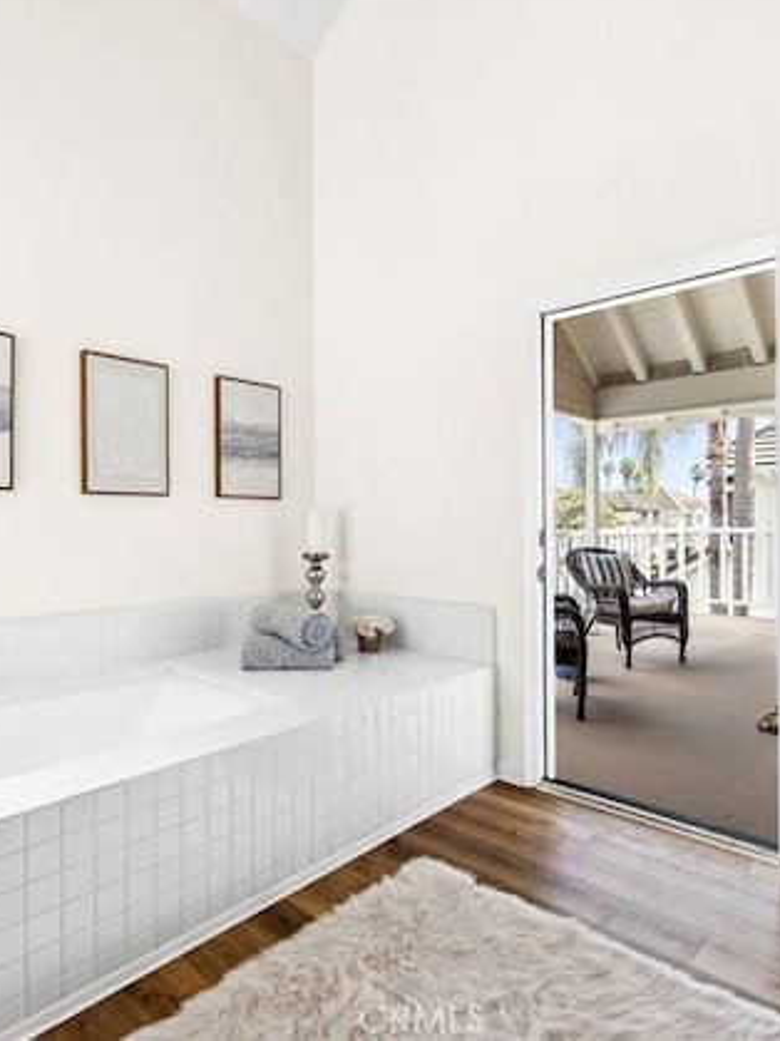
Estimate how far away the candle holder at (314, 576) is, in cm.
313.1
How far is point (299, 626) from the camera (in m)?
2.787
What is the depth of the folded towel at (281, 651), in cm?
273.0
